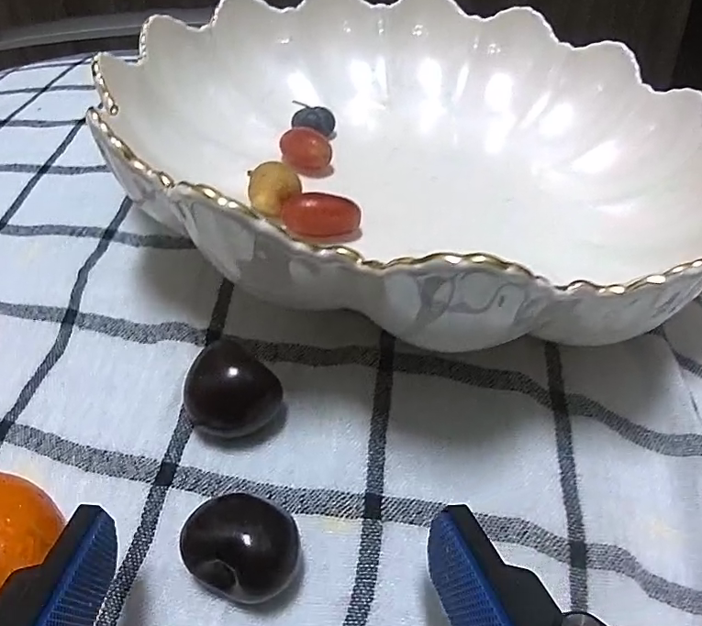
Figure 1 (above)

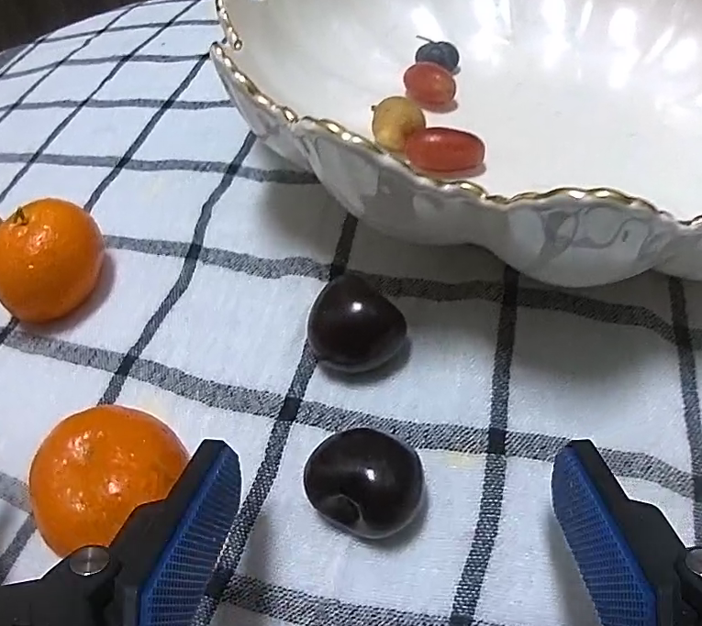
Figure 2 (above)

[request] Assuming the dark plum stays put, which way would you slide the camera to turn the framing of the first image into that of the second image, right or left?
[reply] left
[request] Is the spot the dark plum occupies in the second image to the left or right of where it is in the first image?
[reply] right
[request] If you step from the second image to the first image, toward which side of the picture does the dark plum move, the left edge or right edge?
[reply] left edge
